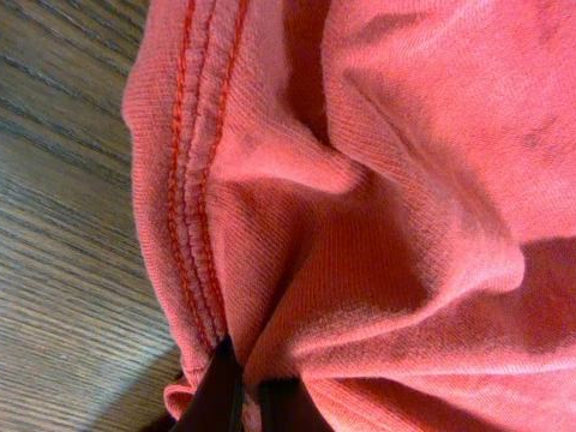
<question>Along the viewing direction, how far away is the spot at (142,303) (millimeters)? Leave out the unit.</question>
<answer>87</answer>
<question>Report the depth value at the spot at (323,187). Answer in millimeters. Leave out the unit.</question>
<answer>82</answer>
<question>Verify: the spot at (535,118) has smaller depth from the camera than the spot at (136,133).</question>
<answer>No</answer>
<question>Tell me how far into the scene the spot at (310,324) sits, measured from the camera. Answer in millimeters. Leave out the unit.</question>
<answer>83</answer>
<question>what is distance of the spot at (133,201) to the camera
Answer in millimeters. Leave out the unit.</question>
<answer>74</answer>
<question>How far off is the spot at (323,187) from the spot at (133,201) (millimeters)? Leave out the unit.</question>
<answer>38</answer>
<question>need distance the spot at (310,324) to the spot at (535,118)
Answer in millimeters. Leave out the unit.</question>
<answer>67</answer>
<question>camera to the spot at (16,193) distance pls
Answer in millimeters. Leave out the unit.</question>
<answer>72</answer>
